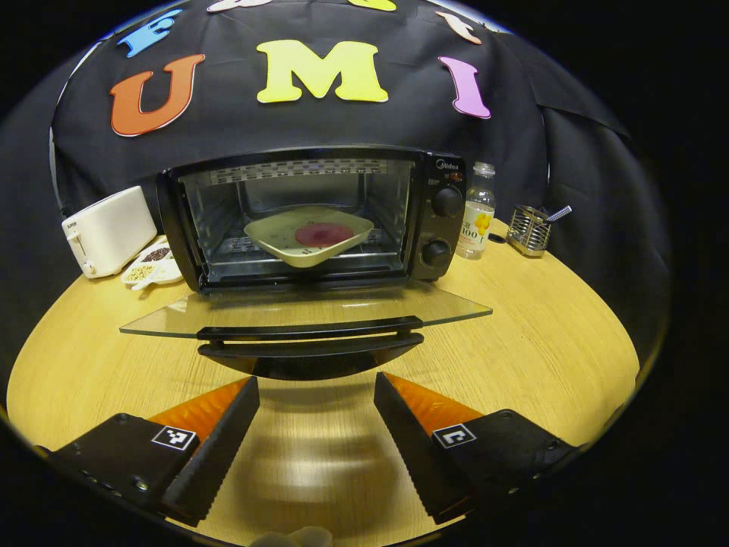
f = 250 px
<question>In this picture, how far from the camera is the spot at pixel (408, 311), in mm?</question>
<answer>about 263 mm</answer>
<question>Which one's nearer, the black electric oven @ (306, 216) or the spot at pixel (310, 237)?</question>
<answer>the spot at pixel (310, 237)</answer>
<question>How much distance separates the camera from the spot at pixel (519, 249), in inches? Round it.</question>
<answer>about 17 in</answer>
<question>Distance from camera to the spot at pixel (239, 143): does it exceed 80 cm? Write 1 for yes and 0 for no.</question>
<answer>0</answer>
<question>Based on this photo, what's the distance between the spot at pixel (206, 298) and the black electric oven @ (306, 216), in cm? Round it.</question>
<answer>about 18 cm</answer>
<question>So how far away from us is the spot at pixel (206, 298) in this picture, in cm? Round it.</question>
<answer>about 26 cm</answer>
